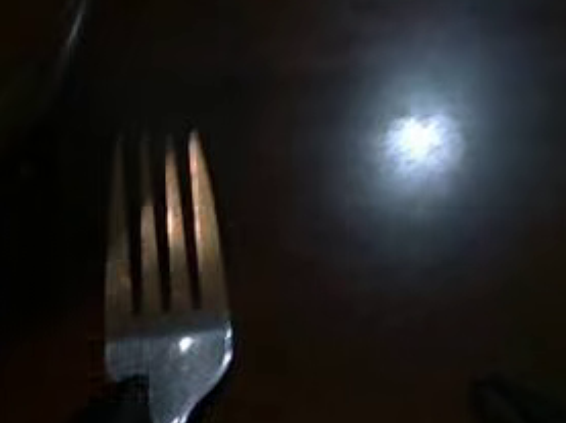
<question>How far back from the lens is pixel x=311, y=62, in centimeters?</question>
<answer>Roughly 20.3 cm.</answer>
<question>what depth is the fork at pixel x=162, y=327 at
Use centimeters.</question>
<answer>It's 14.6 cm away.</answer>
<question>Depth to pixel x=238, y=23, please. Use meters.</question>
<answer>0.212 m, roughly.</answer>
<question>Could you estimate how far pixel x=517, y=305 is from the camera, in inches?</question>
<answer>It's roughly 6.3 in from the lens.</answer>
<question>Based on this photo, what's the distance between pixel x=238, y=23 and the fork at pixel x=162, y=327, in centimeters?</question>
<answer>Estimated: 9.5 cm.</answer>
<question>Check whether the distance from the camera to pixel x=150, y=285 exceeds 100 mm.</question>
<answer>Yes.</answer>
